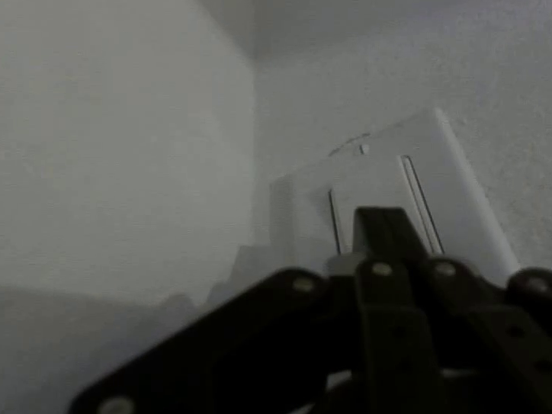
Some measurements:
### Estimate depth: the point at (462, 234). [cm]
I'd say 18.3 centimetres.

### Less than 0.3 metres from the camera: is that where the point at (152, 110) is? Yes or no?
Yes

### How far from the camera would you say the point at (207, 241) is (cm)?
About 24.4 centimetres.

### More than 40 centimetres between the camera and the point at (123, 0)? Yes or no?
No

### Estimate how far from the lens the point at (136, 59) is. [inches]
9.5 inches from the camera.

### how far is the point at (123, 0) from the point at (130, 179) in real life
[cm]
Estimated: 9.3 centimetres.

